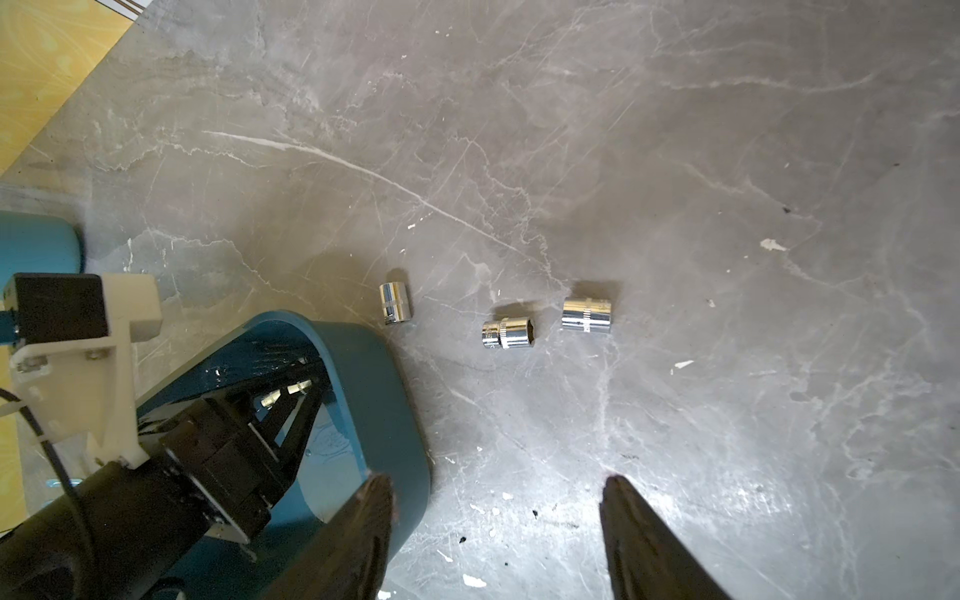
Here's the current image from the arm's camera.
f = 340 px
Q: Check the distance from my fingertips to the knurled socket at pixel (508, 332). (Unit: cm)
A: 10.9 centimetres.
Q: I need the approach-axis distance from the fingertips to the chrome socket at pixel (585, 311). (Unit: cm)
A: 9.9 centimetres.
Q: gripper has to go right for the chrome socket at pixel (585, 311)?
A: Yes.
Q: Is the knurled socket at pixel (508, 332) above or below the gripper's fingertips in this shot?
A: Above.
